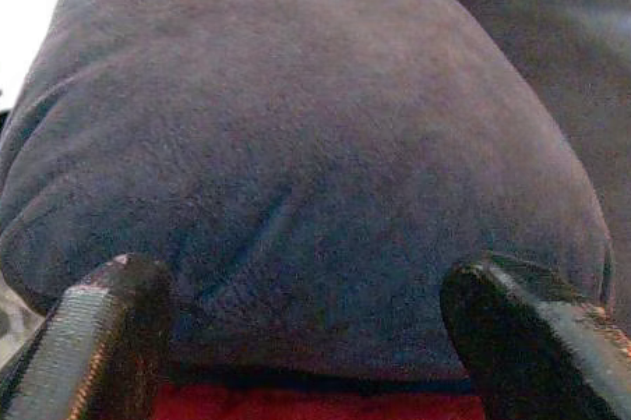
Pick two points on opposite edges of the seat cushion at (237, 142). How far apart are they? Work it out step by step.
Physical span ≈ 22.7 cm
Edge pixels: (2, 142), (567, 142)
Span in pixels = 567 - 2 = 565 px
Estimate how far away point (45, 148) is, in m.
0.191
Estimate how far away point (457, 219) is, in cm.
18.9
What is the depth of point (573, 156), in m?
0.235
